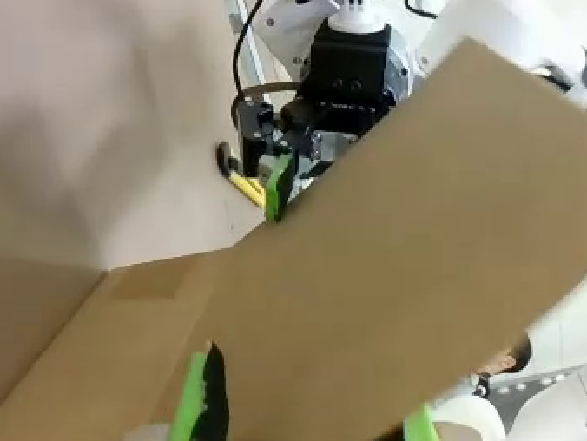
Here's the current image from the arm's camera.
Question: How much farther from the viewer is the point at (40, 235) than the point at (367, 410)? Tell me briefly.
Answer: Depth difference is 19.3 cm.

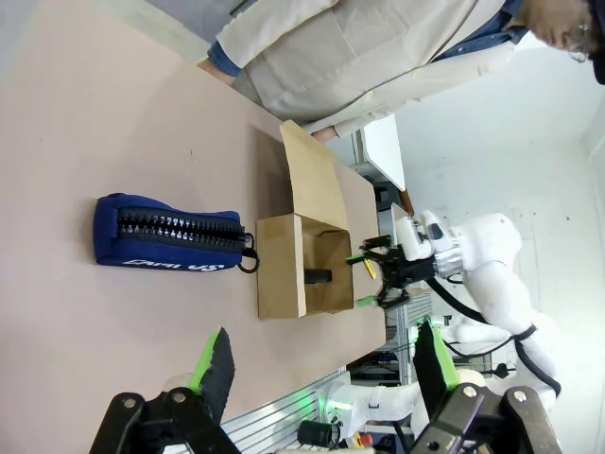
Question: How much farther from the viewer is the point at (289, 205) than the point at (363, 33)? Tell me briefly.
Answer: Depth difference is 17.3 cm.

